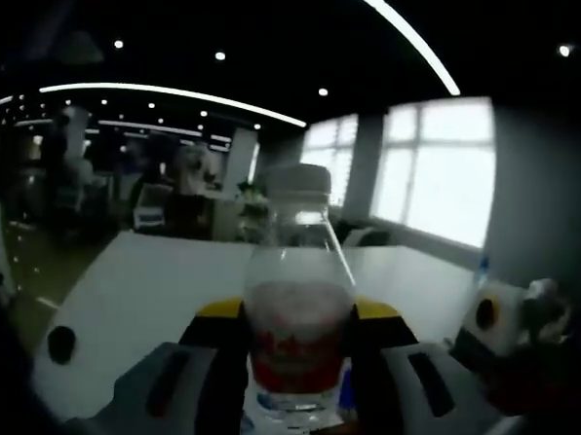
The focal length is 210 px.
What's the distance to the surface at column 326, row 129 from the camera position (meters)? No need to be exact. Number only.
4.01

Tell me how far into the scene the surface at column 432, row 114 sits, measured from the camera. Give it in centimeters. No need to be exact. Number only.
202

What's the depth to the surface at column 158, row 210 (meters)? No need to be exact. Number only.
2.12

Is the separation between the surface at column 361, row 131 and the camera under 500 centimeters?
Yes.

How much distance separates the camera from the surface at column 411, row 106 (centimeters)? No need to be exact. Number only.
229

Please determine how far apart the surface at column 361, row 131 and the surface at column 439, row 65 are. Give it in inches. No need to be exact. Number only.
77

